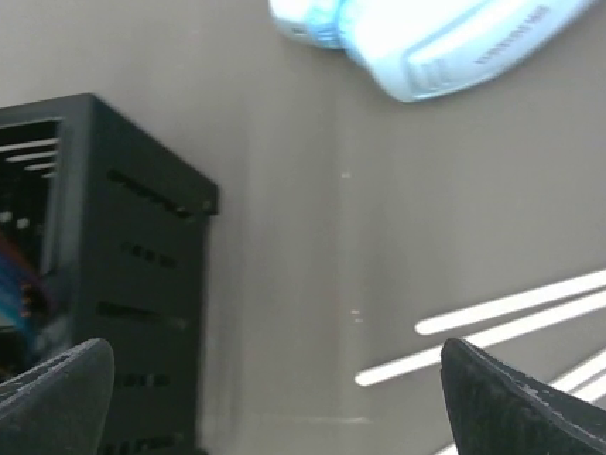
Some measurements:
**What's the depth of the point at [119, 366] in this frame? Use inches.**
Its depth is about 9.7 inches.

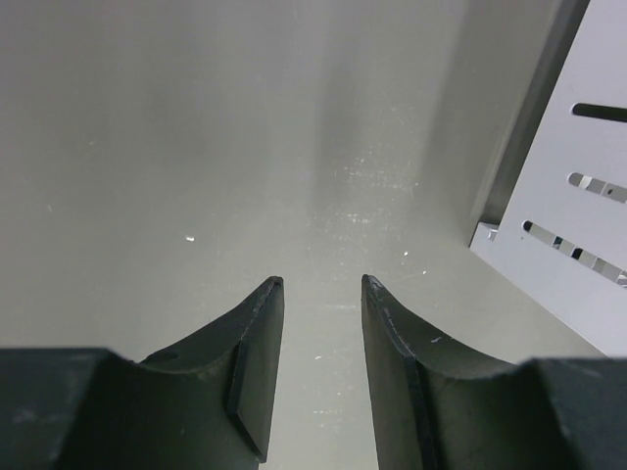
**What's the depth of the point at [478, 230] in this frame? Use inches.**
Its depth is about 9.6 inches.

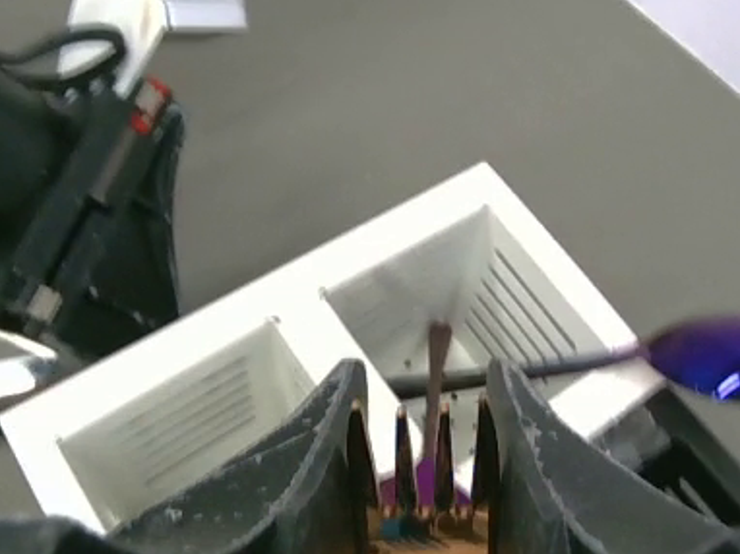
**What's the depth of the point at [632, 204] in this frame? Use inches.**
Its depth is about 17.9 inches.

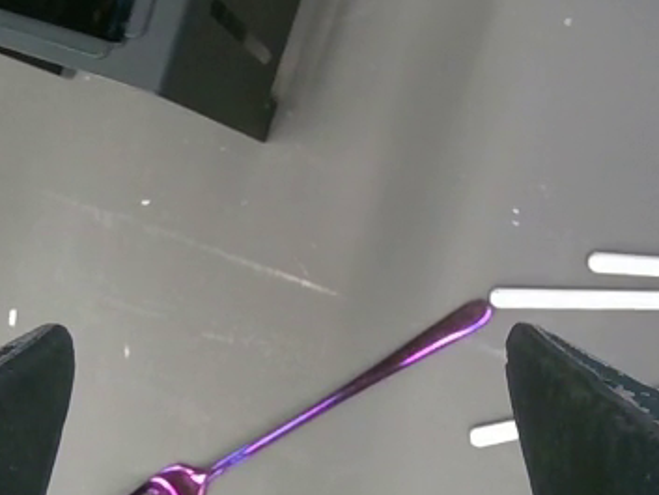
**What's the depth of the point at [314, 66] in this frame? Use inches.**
Its depth is about 13.0 inches.

